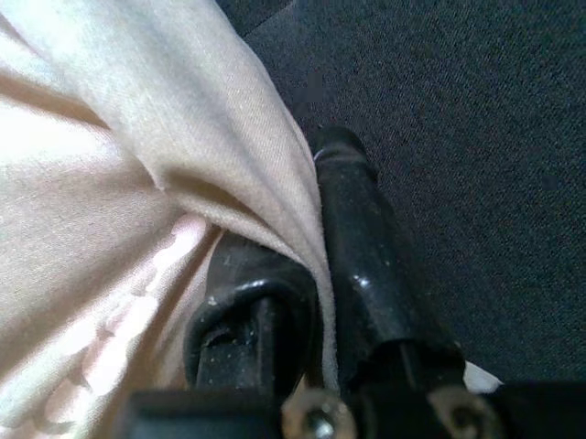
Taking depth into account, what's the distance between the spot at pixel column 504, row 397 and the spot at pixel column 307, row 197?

43 mm

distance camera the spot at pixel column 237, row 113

64 mm

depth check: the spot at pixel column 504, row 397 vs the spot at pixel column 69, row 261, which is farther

the spot at pixel column 69, row 261

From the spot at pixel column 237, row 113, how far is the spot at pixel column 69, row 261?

50 mm

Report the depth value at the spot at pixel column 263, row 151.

62 mm

